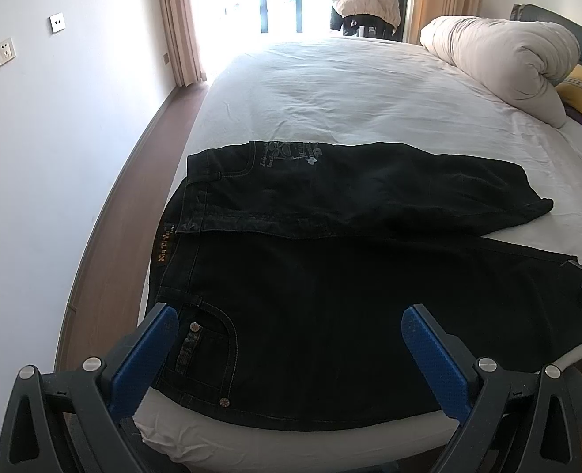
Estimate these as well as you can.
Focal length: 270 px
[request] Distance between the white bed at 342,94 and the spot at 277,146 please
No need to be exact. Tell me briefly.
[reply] Around 413 mm.
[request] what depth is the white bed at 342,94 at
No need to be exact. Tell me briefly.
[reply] About 755 mm.
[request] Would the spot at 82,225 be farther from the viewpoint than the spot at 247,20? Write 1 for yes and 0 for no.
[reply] 0
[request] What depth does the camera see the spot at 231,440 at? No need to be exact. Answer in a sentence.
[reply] That's 238 mm.
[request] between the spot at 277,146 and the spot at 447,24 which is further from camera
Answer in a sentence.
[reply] The spot at 447,24 is further away.
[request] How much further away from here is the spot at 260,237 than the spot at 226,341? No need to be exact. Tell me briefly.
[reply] Looks like 79 mm.
